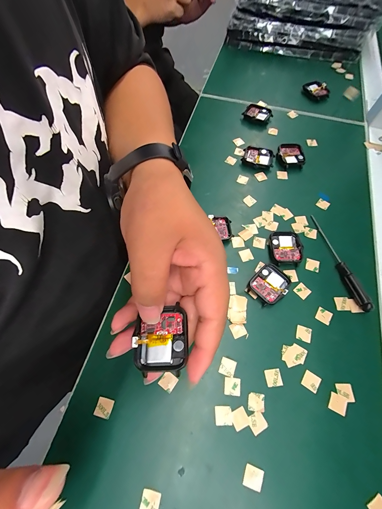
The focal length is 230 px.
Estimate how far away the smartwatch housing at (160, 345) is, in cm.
15.9
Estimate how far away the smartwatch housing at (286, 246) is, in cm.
28.5
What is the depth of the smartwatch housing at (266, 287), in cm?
26.4
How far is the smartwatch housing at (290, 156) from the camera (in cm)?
35.3
